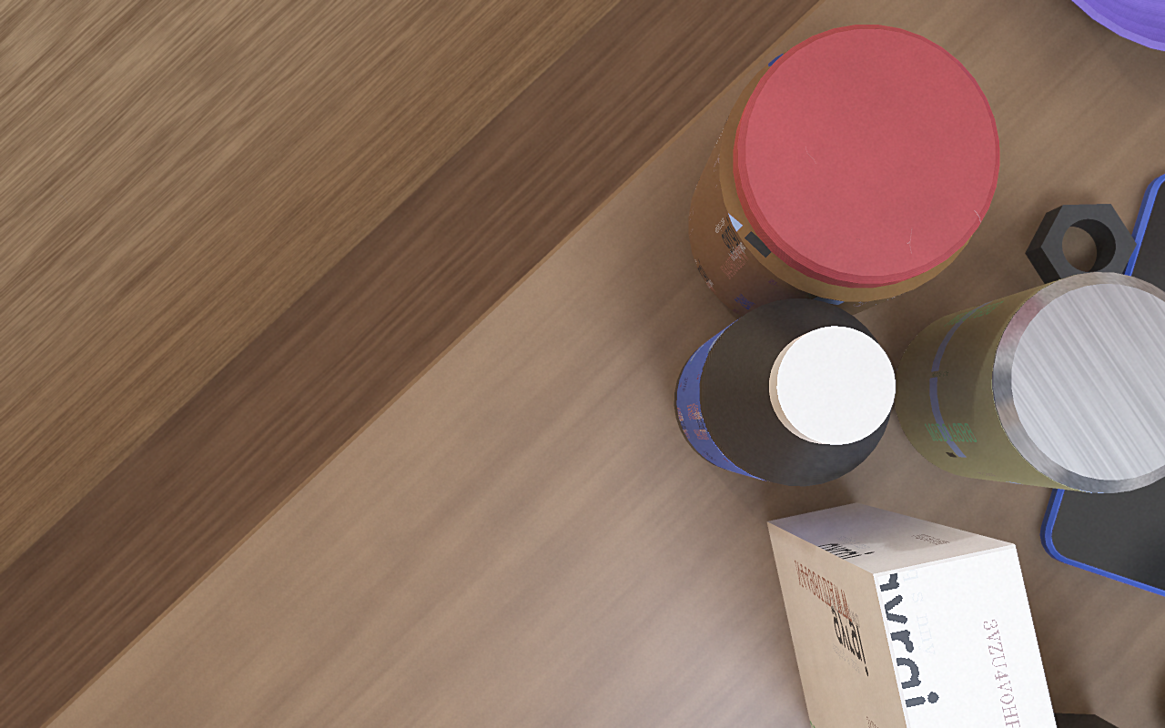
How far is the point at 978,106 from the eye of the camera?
0.35 meters

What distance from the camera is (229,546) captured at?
4.345 feet

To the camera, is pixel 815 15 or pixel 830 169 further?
pixel 815 15

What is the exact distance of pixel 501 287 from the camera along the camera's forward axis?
1.34 meters

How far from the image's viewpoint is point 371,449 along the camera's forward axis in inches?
18.64

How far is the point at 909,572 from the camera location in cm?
29.8

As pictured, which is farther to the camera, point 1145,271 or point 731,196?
point 1145,271

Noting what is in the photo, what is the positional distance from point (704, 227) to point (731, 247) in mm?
38

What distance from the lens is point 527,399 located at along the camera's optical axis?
47.5cm

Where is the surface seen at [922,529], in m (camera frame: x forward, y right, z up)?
(0.360, 0.102, -0.050)

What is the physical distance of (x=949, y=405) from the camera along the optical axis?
40.1 cm

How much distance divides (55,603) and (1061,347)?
1.24 metres

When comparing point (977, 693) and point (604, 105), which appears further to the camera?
point (604, 105)

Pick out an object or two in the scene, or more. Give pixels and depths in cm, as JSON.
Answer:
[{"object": "nut", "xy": [1095, 224], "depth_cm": 46.6}, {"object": "bottle", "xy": [787, 394], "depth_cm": 30.3}]

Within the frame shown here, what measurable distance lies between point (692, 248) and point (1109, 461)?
17.8 centimetres

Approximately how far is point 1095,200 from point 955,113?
0.16 meters

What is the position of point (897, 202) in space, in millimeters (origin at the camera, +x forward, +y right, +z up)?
(345, 91, 47)

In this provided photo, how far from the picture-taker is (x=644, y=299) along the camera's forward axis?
0.48 metres
